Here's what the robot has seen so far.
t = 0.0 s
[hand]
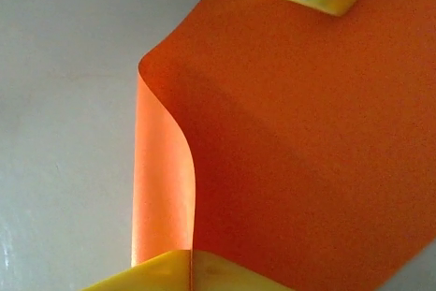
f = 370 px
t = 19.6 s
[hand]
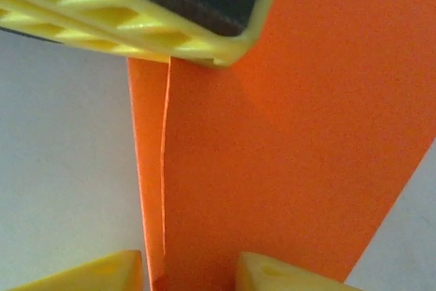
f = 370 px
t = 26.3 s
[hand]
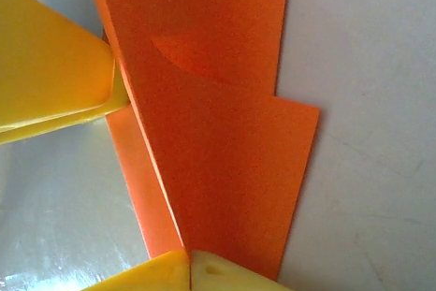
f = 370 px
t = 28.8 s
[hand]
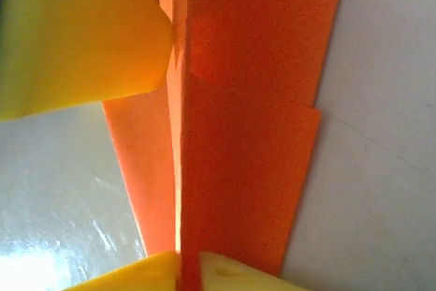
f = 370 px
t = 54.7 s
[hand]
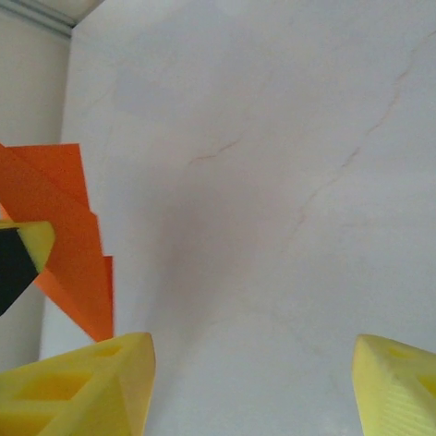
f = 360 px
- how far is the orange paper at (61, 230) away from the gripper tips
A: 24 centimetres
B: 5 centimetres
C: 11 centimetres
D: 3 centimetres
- A
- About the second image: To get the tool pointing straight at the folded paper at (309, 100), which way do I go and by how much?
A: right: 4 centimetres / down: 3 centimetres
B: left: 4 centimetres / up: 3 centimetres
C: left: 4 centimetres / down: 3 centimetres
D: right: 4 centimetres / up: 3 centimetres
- D
